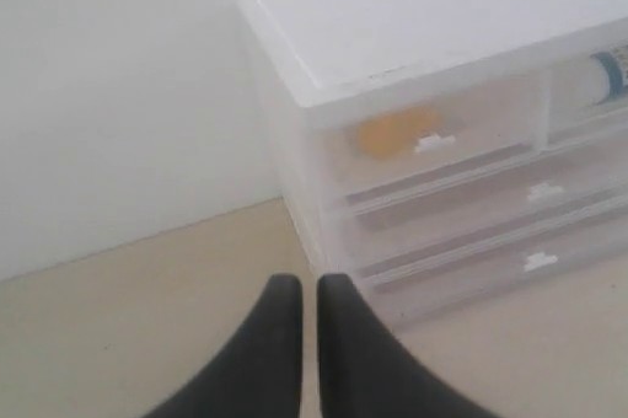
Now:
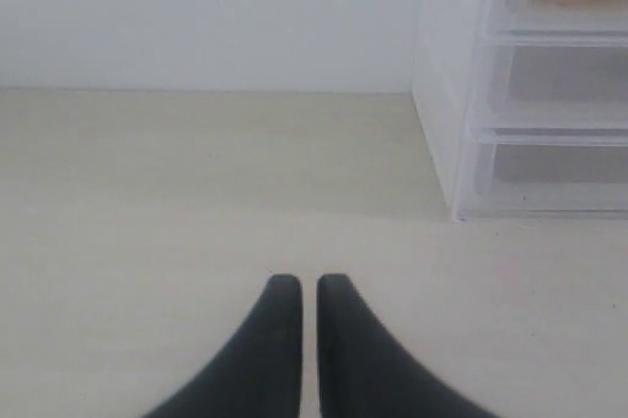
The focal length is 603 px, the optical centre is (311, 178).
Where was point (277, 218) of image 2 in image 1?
hidden
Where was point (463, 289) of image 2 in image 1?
out of view
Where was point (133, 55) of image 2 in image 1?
[0, 247]
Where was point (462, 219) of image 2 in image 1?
hidden
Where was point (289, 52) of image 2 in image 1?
[157, 197]
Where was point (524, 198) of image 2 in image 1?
[403, 313]
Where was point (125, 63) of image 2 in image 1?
out of view
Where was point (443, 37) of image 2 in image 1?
[292, 182]
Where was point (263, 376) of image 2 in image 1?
on the gripper
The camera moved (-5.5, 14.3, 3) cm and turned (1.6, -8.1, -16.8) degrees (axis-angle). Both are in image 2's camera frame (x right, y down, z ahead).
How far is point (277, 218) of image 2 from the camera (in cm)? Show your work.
In image 1: hidden, so can't triangulate
Depth ≈ 48.2 cm
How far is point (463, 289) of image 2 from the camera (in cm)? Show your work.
In image 1: out of view, so can't triangulate
Depth ≈ 40.8 cm
